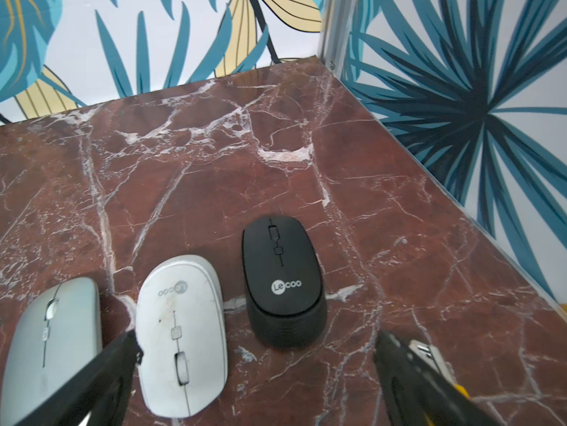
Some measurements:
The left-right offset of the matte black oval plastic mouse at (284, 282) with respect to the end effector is 19 millimetres right.
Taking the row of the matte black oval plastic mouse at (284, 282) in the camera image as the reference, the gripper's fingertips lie below it.
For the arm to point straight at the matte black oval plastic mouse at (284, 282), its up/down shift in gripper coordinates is 33 millimetres down.
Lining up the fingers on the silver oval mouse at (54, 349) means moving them 133 millimetres left and 63 millimetres down.
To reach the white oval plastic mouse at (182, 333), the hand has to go left.
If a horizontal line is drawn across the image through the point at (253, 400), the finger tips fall above it.
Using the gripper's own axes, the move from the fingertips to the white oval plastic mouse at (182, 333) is 48 millimetres left, 52 millimetres down and 44 millimetres forward.
